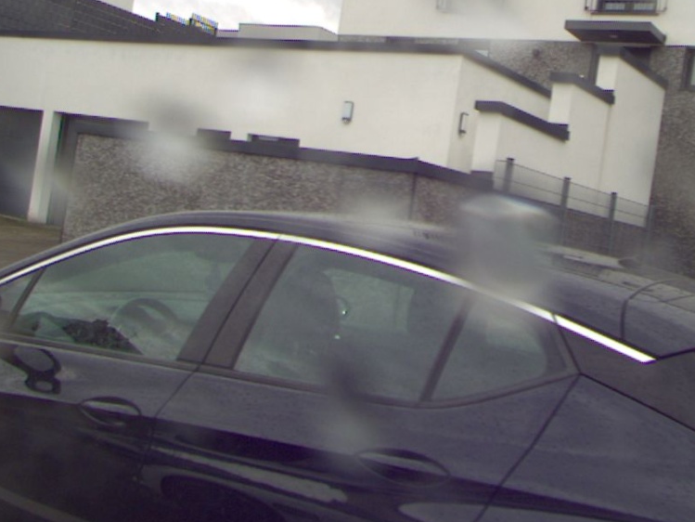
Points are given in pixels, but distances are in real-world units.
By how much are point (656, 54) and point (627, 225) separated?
3.33m

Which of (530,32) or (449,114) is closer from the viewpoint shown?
(449,114)

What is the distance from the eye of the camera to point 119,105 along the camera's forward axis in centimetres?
1688

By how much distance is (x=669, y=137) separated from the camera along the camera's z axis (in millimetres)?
15967

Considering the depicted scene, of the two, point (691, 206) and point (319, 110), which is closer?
point (319, 110)

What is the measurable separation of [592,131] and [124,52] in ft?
28.3

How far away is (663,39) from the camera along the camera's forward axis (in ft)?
52.3

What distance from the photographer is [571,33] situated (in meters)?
17.1

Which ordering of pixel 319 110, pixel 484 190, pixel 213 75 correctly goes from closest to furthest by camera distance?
pixel 484 190
pixel 319 110
pixel 213 75

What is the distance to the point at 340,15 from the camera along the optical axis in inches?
798

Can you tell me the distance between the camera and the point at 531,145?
11811 millimetres

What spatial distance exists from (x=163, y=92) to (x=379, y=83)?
4.56 m

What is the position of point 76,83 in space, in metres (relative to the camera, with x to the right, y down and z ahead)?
(-5.08, -3.25, 17.61)

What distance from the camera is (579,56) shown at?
17.0 m

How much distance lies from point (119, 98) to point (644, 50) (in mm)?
9766

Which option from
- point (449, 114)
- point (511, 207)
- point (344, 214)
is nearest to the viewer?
point (344, 214)

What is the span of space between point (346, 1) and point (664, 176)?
26.9ft

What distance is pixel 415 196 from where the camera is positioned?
9.69 metres

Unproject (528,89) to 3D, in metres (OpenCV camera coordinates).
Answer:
(2.96, -2.69, 14.61)

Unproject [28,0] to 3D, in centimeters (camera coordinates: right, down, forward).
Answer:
(-710, -564, 2082)

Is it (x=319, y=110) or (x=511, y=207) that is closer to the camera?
(x=511, y=207)

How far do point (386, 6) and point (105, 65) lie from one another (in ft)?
20.2

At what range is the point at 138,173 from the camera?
12.0 metres
